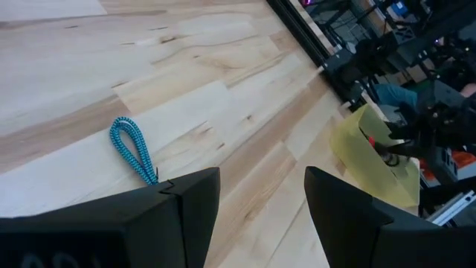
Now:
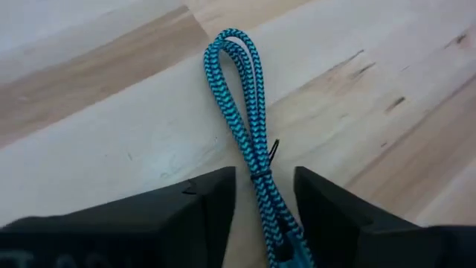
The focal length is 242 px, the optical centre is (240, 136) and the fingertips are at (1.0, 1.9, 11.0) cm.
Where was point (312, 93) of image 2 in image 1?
[183, 141]
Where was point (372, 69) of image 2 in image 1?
[211, 130]
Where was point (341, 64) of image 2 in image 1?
[196, 127]
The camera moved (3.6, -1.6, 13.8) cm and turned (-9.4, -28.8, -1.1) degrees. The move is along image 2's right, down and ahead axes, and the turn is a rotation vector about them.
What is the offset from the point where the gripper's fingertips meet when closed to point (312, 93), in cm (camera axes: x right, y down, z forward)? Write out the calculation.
Same point in image 1: (183, 141)
Lens distortion: small
Corrected for the turn = (183, 141) rotated by (9.4, 28.8, 1.1) degrees = (308, 100)
Parallax in y = 100 - 93 = 7 px, too small to triangulate
Depth by eye ≈ 12.7 cm
Right of the camera = (x - centre x) · depth / focal length = (312 - 240) · 12.7 / 242 = 3.8 cm
Down from the camera = (y - centre y) · depth / focal length = (93 - 136) · 12.7 / 242 = -2.3 cm
From the fingertips = (right, down, depth) - fingertips = (3.8, -2.3, 12.7) - (1.0, 1.9, 11.0) = (2.8, -4.2, 1.7) cm
Between the fingers? no
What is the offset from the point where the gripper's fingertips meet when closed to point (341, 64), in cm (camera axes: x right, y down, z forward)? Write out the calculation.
Same point in image 1: (196, 127)
Lens distortion: small, but there's too little parallax to triangulate reliably
Depth by eye ≈ 13.5 cm
Right of the camera = (x - centre x) · depth / focal length = (341 - 240) · 13.5 / 242 = 5.6 cm
Down from the camera = (y - centre y) · depth / focal length = (64 - 136) · 13.5 / 242 = -4.0 cm
From the fingertips = (right, down, depth) - fingertips = (5.6, -4.0, 13.5) - (1.0, 1.9, 11.0) = (4.6, -5.9, 2.5) cm
Between the fingers? no
